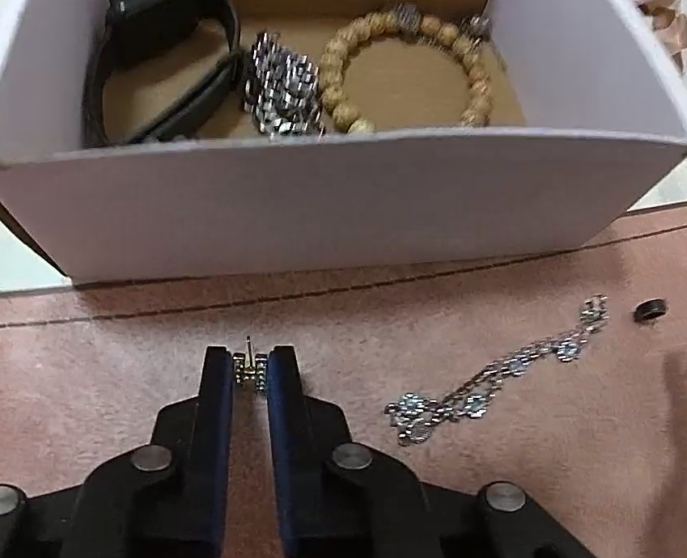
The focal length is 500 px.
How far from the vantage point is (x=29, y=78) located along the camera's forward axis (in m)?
0.096

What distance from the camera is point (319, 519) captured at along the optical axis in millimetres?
69

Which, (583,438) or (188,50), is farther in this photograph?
(188,50)

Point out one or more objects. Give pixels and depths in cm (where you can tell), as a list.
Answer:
- tiny earring (248, 370): 13.8 cm
- box (324, 209): 11.2 cm
- metal bracelet (281, 83)
- chain (494, 382)
- bead bracelet (409, 71)
- watch (162, 51): 16.9 cm

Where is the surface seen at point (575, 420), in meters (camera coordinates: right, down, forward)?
(0.080, 0.048, 0.152)

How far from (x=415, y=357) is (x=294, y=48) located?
125 mm

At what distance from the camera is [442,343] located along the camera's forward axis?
0.153 meters

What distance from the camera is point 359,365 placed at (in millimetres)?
146

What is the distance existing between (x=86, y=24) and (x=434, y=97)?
5.25 inches

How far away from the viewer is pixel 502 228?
141 millimetres

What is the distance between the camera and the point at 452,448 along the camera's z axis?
0.142 m

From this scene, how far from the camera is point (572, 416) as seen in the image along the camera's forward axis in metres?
0.152

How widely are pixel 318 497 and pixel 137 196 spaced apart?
6.7 centimetres

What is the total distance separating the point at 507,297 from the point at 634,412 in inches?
2.71

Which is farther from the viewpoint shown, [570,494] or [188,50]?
[188,50]

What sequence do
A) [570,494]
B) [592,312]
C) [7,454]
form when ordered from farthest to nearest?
[592,312], [570,494], [7,454]

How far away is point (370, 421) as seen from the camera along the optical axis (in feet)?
0.462

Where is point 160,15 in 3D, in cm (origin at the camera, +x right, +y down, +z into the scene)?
(-6.3, -9.5, 15.1)
